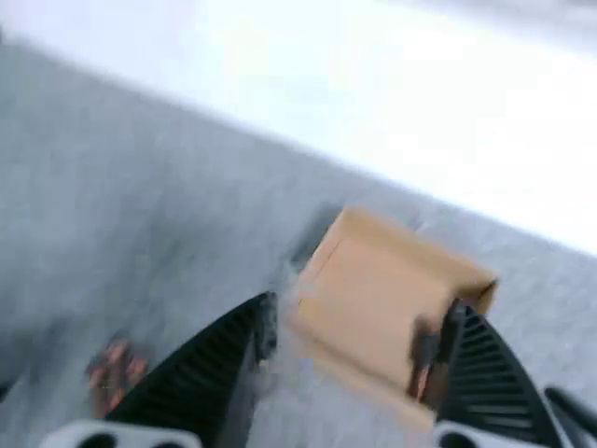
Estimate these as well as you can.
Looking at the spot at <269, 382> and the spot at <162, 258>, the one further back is the spot at <162, 258>.
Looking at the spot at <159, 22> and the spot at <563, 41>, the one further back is the spot at <159, 22>.
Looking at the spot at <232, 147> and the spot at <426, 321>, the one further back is the spot at <232, 147>.
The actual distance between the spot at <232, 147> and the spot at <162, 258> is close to 172 mm.
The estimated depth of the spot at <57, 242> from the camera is 434 mm.
